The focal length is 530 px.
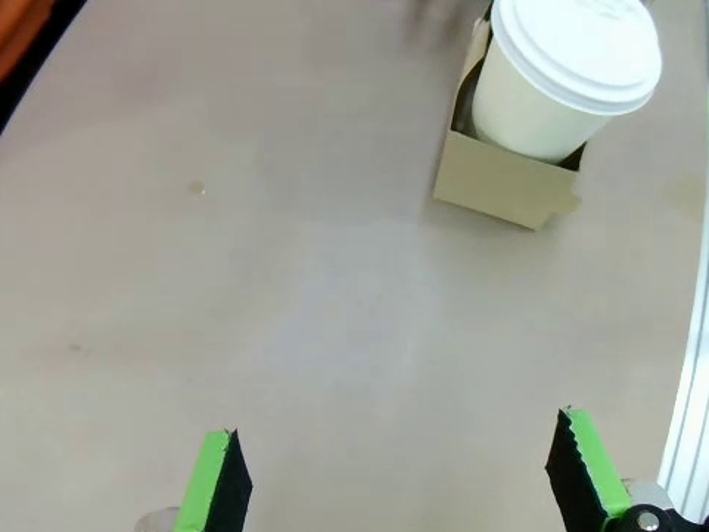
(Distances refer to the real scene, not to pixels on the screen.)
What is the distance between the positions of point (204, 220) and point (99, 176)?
0.336ft

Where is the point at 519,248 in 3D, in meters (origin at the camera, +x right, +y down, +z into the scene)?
(0.120, -0.014, 0.377)

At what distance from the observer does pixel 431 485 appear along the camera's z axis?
0.33 m

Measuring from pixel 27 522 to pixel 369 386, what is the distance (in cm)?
28.1

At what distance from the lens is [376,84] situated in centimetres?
41.5

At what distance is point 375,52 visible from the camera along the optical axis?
1.391ft

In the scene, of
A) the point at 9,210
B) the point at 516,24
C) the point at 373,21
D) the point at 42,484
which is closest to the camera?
the point at 516,24

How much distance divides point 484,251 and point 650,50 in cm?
18.9

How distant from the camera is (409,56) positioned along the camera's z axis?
1.389 feet

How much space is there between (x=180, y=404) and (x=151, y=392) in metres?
0.02

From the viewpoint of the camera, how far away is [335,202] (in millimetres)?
385

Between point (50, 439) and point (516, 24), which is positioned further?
point (50, 439)

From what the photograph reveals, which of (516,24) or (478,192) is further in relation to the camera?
(478,192)

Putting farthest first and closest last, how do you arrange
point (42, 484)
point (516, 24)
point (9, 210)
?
point (9, 210) → point (42, 484) → point (516, 24)

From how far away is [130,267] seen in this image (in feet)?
1.22

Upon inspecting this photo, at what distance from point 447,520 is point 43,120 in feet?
1.51

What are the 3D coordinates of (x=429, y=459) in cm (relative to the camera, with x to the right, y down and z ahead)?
(4.9, 12.7, 33.5)

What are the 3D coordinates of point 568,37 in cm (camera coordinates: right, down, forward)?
(9.8, -10.8, 22.1)

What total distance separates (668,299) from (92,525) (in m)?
0.46

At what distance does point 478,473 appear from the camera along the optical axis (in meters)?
0.33

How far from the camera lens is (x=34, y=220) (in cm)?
38.1

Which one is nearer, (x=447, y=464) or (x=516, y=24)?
(x=516, y=24)

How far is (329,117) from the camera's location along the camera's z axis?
1.330 feet
